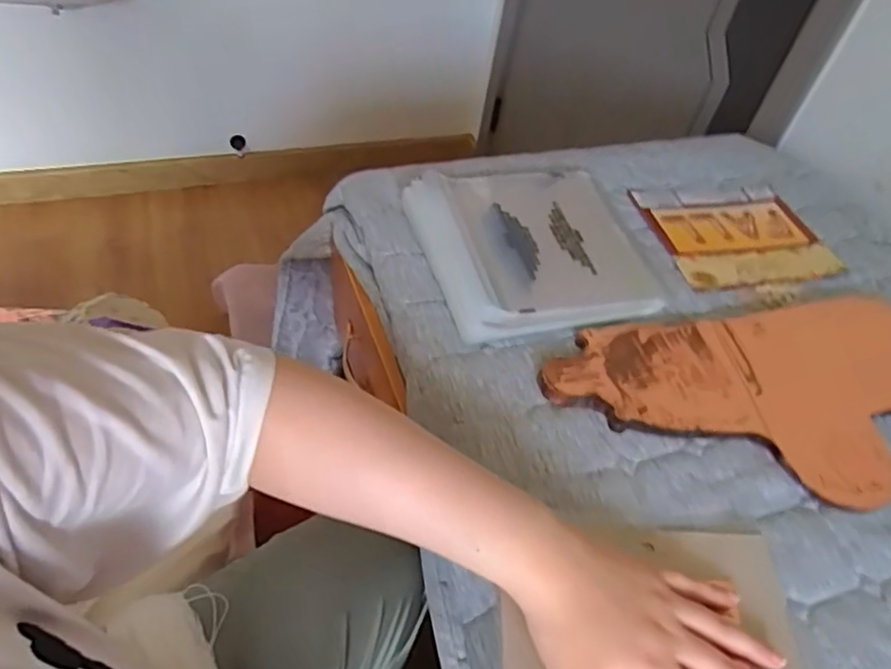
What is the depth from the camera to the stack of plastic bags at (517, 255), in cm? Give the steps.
Edge pixels: (402, 191), (663, 306)
Real size across the line of sight ≈ 28.5 cm
Size in the image = √((663 - 402)² + (306 - 191)²) = 285 px
Focal length ≈ 630 px
Depth = focal length × real size / size in the image = 630 × 28.5 / 285 = 63.0 cm
